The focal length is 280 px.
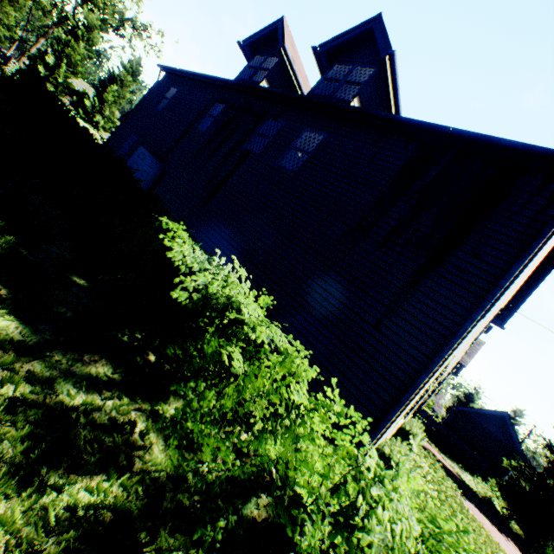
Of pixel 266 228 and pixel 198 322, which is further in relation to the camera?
pixel 266 228

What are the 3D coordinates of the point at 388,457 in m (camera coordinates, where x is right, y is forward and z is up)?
(2.27, 5.64, -3.68)

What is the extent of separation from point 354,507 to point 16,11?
48.0m

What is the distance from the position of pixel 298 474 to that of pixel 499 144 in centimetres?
712

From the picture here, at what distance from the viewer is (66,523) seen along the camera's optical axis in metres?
1.63

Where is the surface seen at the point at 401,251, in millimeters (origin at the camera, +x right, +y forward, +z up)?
(2789, 6219, 573)

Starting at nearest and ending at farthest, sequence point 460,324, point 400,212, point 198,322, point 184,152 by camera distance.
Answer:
point 198,322 → point 460,324 → point 400,212 → point 184,152

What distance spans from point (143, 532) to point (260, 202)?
8.15 metres

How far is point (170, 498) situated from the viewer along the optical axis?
2.08 metres

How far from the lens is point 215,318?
9.70ft

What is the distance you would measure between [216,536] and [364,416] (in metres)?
4.07

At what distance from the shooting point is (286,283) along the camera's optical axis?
726cm

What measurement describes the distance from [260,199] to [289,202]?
110cm

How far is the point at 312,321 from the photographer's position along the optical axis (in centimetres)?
654

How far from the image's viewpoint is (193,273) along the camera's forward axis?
319 cm

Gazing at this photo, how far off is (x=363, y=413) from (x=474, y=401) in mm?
54494

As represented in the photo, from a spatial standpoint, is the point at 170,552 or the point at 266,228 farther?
the point at 266,228

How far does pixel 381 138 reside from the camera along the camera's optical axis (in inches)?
301

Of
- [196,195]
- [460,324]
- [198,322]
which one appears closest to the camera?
[198,322]

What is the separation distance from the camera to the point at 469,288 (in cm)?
535

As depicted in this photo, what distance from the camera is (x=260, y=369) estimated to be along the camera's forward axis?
2.36m

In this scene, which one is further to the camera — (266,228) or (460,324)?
(266,228)

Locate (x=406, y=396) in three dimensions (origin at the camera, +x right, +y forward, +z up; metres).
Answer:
(2.35, 5.03, -2.18)
